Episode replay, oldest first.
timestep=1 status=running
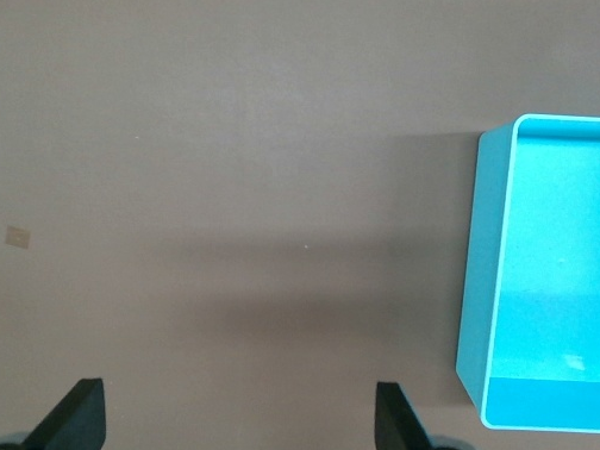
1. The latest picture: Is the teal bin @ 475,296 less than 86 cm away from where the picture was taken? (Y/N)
Y
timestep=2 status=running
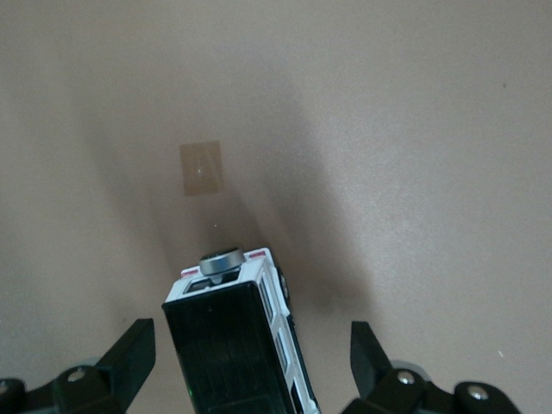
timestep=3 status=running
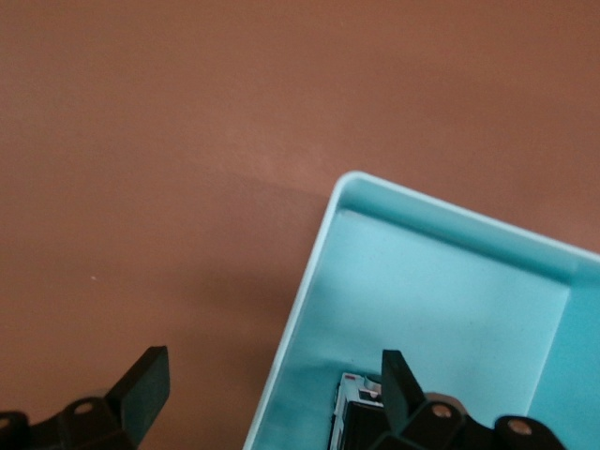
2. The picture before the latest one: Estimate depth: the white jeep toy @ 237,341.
about 12.9 cm
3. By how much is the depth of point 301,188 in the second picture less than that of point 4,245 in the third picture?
15.6 cm
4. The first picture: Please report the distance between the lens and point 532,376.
about 58.5 cm
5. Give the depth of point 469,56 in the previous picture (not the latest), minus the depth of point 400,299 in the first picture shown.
-39.5 cm
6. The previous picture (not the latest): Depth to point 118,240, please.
about 19.0 cm
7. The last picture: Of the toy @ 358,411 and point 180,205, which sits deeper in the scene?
point 180,205
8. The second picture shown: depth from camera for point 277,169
about 18.2 cm
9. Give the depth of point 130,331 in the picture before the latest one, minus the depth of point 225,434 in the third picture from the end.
-45.1 cm
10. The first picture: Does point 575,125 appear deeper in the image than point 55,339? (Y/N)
N
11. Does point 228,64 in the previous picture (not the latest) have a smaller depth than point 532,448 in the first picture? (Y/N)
Y
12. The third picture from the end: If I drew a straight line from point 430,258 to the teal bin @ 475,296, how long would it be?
about 6.8 cm
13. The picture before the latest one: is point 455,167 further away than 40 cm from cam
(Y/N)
N
